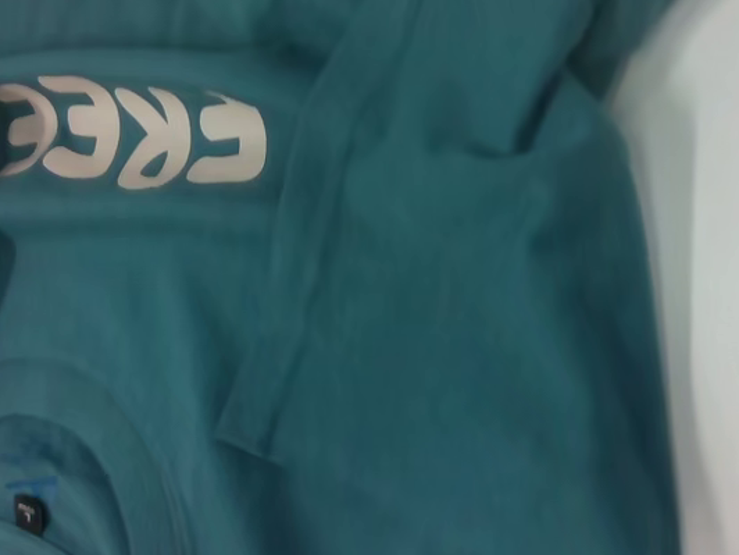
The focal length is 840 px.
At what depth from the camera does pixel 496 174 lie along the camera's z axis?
0.263m

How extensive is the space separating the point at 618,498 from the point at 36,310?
255mm

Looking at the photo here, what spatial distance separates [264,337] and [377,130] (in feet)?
0.275

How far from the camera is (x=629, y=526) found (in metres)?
0.232

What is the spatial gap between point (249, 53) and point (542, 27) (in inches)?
4.43

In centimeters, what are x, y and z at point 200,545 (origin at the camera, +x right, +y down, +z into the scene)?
(-6.1, 9.7, 30.6)

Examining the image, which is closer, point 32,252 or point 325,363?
point 325,363

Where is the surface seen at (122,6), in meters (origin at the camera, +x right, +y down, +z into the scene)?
(-0.106, -0.117, 0.367)

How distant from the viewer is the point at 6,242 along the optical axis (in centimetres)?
38.1

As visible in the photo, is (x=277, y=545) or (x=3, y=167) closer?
(x=277, y=545)

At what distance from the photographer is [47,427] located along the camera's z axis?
355 mm

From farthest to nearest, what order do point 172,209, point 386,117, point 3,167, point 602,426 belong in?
1. point 3,167
2. point 172,209
3. point 386,117
4. point 602,426

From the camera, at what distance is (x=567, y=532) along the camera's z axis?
0.238 metres

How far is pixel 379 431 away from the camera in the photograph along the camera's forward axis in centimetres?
27.4

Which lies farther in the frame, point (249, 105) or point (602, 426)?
point (249, 105)

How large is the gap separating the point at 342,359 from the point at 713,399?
0.382 ft

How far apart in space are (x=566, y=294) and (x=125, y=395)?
0.596ft

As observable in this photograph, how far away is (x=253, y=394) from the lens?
11.85 inches

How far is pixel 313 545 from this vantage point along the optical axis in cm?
28.6

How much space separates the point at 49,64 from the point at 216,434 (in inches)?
6.82

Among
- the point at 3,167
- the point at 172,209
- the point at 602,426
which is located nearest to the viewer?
the point at 602,426

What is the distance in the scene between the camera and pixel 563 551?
0.239 metres

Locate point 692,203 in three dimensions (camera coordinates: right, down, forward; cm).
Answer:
(9.2, -2.1, 24.1)
